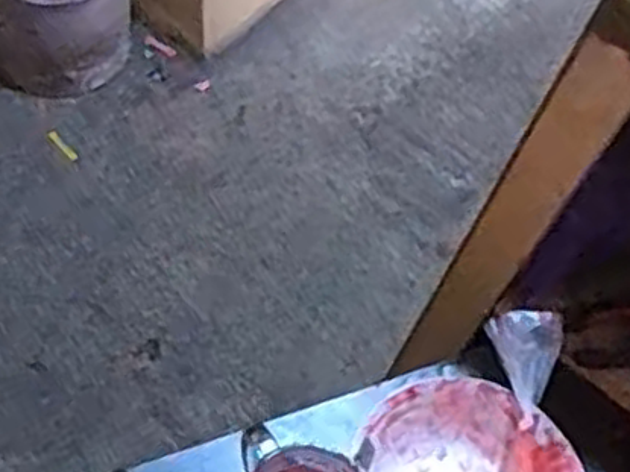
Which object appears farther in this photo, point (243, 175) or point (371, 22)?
point (371, 22)

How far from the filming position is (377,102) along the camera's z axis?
1875 mm

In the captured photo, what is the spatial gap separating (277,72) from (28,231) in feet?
1.85

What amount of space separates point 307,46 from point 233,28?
15.0cm

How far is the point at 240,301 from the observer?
5.308ft

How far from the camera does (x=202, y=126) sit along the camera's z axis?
1798mm

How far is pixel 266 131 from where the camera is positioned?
182.4 cm

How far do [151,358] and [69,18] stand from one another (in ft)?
1.98

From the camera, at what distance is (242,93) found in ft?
6.03

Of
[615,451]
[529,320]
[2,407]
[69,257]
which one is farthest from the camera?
[69,257]

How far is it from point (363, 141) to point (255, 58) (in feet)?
0.88

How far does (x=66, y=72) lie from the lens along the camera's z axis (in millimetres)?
1764

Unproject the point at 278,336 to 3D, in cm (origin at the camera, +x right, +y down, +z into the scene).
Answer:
(-6.0, 16.2, 158.3)

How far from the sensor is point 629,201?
2.669 ft

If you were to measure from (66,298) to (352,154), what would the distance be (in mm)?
586

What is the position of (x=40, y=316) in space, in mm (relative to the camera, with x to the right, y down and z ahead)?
(-463, 136, 1604)

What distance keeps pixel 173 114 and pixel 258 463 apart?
4.218 feet

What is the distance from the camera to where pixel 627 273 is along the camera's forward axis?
2.687ft

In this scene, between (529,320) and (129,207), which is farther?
(129,207)

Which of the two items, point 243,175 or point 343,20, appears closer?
point 243,175

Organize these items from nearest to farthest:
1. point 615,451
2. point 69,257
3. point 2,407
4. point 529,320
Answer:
point 529,320 < point 615,451 < point 2,407 < point 69,257

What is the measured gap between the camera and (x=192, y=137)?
179.5 centimetres

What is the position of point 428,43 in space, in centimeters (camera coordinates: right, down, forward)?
(22.5, -38.5, 196.7)
